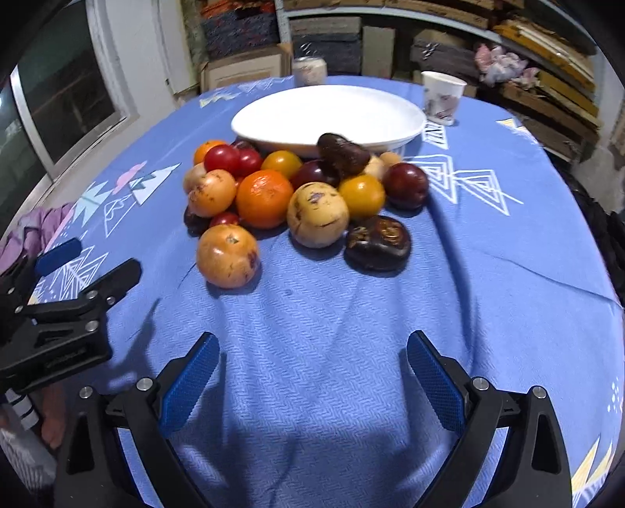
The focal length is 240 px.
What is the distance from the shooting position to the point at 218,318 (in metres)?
0.150

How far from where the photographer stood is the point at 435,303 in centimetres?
14.2

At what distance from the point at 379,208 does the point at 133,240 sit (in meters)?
0.249

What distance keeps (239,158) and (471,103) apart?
565 millimetres

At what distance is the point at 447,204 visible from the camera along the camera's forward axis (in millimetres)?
193

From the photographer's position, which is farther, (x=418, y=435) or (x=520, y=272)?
(x=520, y=272)

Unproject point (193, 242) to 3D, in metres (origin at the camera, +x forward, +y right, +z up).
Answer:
(0.193, -0.106, 0.022)

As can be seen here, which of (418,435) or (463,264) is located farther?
(463,264)

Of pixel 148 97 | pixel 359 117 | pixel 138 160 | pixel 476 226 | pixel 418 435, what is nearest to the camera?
pixel 418 435

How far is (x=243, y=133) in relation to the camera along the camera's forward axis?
23.0 centimetres

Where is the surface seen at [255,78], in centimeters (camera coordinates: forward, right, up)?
(105.6, -33.9, 110.0)

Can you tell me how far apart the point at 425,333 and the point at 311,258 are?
3.69 inches

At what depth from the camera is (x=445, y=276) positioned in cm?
15.3

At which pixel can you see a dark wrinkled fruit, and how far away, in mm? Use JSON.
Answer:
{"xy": [378, 243], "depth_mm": 149}

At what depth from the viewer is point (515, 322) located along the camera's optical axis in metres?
0.123

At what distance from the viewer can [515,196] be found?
0.641 feet

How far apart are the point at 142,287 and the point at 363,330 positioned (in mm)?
182

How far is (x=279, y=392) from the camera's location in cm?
12.1
